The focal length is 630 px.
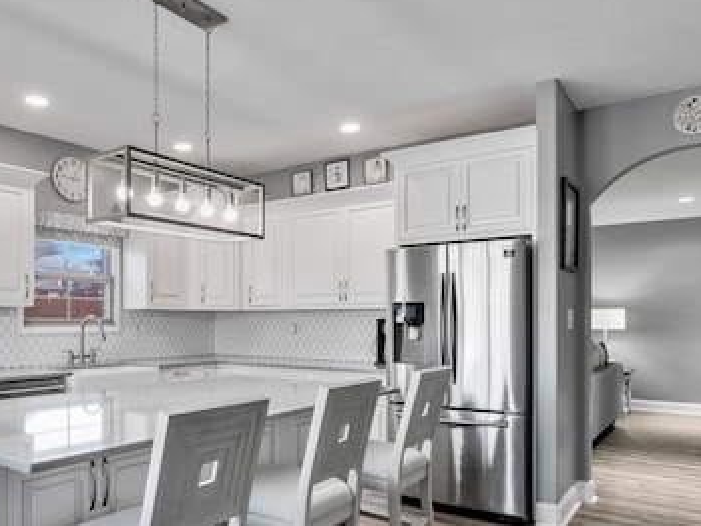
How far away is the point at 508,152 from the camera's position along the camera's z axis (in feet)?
14.3

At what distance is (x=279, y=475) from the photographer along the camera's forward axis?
2.48 meters

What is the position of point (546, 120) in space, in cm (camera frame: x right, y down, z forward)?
(118, -86, 414)

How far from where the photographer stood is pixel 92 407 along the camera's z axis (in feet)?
7.83

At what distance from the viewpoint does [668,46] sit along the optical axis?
3.71 metres

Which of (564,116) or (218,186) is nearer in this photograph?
(218,186)

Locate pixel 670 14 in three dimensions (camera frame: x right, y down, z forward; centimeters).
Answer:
(150, -117, 335)

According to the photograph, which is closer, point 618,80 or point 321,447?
point 321,447

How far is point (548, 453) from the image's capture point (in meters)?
4.00

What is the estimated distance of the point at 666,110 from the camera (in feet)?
14.4

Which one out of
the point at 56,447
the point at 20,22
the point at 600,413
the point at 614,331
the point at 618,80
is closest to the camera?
the point at 56,447

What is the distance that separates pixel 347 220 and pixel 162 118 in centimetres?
174

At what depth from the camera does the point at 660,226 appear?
932 centimetres

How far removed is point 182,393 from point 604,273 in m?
8.08

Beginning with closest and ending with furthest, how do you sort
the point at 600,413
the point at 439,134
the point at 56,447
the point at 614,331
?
the point at 56,447 → the point at 439,134 → the point at 600,413 → the point at 614,331

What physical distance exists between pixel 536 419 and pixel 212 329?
11.6 ft

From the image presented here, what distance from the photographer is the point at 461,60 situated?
378cm

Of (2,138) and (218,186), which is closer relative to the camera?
(218,186)

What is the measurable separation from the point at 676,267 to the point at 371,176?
561cm

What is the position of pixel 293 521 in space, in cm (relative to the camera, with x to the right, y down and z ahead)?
(-20, 92, 216)

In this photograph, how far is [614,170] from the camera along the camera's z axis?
15.0 ft

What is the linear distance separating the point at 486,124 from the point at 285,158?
5.74 feet

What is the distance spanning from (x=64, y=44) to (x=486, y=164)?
273 centimetres
